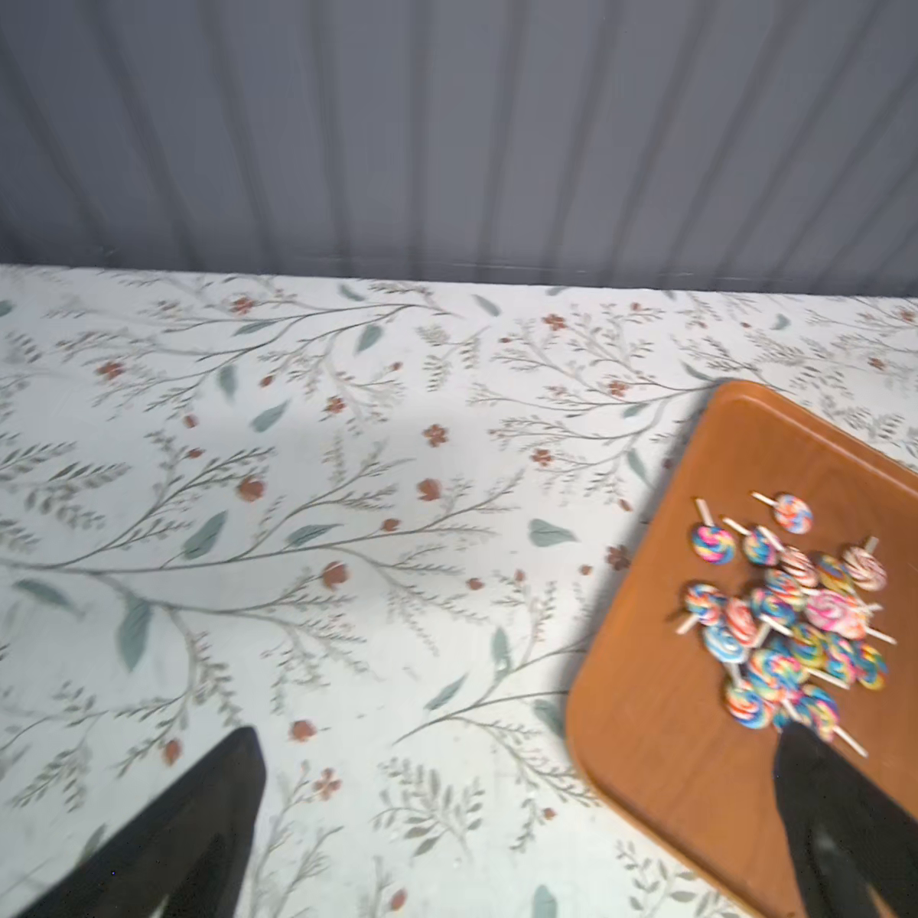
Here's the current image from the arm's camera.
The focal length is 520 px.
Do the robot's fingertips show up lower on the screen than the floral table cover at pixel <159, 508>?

Yes.

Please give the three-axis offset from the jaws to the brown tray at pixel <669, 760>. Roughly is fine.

8 cm to the right; 17 cm down; 11 cm forward.

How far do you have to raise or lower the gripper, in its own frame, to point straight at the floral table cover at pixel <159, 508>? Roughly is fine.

7 cm down.

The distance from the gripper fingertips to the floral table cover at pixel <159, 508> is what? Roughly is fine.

29 cm.

